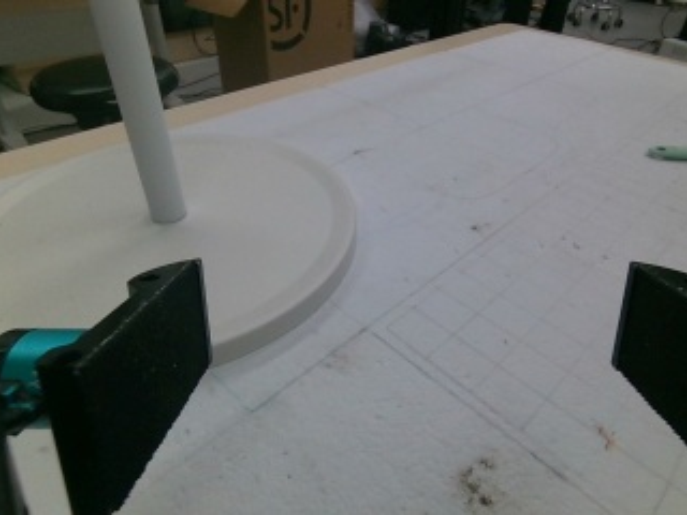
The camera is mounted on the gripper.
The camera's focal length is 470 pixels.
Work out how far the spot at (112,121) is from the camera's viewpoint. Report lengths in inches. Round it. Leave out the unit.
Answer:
41
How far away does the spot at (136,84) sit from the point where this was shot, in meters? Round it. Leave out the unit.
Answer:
0.21
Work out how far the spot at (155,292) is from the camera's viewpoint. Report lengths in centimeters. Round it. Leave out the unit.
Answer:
8
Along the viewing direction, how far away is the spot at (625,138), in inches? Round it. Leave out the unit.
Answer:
15
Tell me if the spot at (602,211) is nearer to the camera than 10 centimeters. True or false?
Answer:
False
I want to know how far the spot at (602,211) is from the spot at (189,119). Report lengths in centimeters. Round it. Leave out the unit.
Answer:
33
